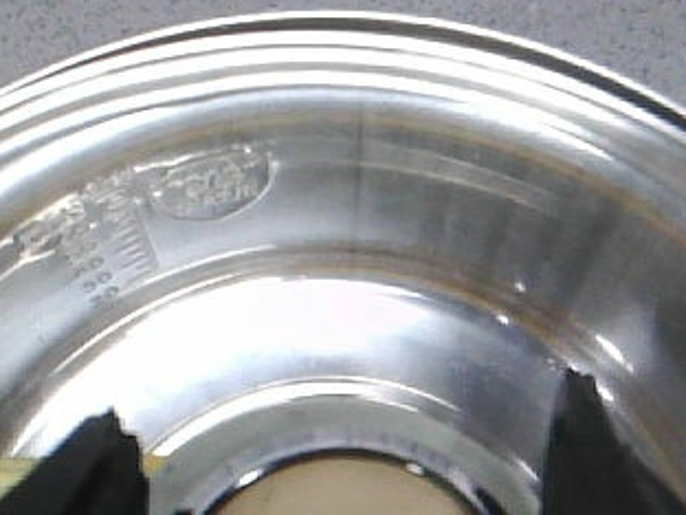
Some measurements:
**Camera-to-spot at (478, 45) range (cm)? No need to be exact. Answer in JSON.**
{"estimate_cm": 22}

**In this picture, how far from the camera is the spot at (403, 104) (cm)? No need to be exact. Answer in JSON.**
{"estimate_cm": 22}

**How far off is the spot at (530, 214) from whoever took this picture (cm)? No need to be exact. Answer in JSON.**
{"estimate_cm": 23}

**farther from camera: the spot at (425, 450) than the spot at (20, 436)? Answer in JSON.**
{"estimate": false}

**Between the spot at (20, 436) and the spot at (530, 214), what's the distance (cm)? No need to be exact. Answer in JSON.**
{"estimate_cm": 12}

**Give the depth of the spot at (163, 119) relative to the camera. I need it in cm. No need to be exact. Answer in JSON.**
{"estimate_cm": 22}

**Straight-line distance, the spot at (163, 119) to the spot at (478, 45) (cm)? No need to be exact. Answer in JSON.**
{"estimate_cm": 7}

